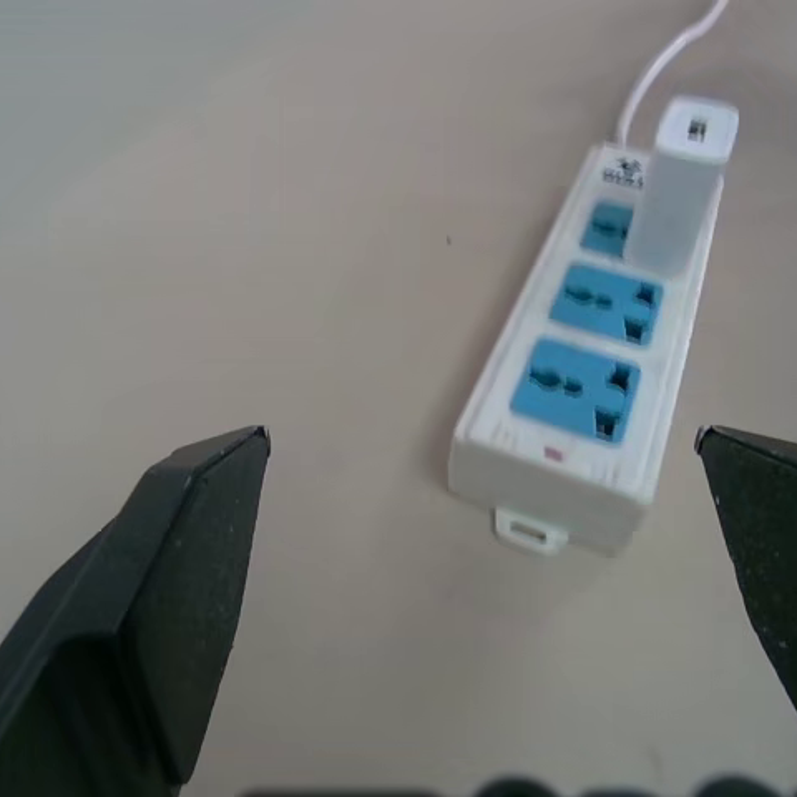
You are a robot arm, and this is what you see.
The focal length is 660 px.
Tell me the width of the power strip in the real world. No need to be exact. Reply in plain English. Just about 6 centimeters.
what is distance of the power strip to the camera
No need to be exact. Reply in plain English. That's 19 centimeters.
